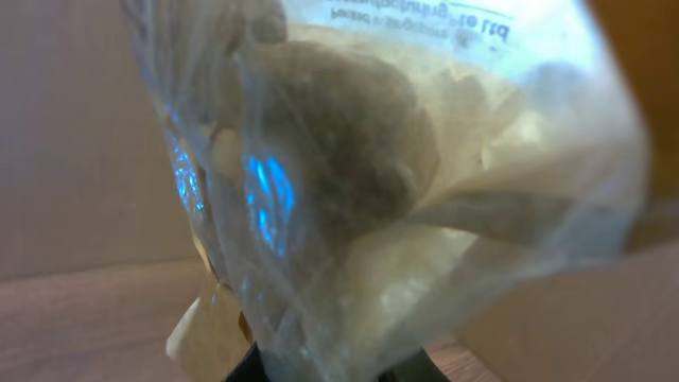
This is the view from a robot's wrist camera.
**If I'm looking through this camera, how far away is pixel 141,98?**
0.486 m

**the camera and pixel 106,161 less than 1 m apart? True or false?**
true

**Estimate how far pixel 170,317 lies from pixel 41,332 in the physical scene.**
0.148 m

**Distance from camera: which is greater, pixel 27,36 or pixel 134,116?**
pixel 134,116

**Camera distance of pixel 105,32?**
0.429 m

